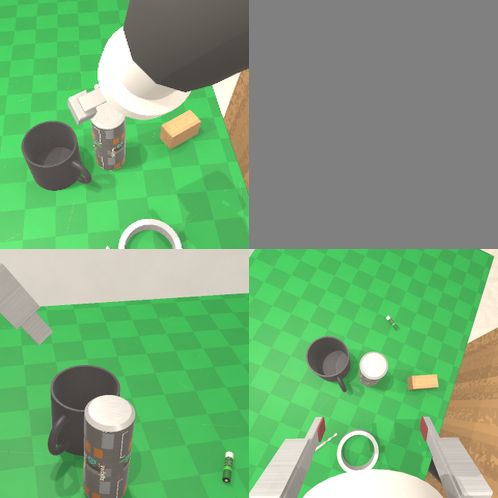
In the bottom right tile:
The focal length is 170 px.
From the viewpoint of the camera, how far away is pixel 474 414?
2.475ft

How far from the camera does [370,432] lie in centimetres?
41.6

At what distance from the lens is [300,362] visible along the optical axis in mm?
429

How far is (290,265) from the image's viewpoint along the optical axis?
0.471 m

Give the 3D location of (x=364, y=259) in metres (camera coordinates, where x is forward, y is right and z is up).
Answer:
(0.497, -0.027, 0.333)

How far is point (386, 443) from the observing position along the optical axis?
0.415 meters

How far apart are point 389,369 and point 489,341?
72.1 cm

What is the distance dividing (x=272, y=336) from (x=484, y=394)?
32.94 inches

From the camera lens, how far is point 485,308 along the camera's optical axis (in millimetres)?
1487

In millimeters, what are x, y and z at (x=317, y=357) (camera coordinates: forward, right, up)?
(428, -139, 41)

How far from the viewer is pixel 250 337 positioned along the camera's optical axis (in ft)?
1.404

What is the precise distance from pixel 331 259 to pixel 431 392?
466 mm

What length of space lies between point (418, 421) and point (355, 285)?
412mm

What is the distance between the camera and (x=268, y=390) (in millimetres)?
411

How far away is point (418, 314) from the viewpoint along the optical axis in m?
0.484

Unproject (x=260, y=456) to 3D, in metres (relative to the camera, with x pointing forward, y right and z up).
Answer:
(0.386, -0.252, -0.185)
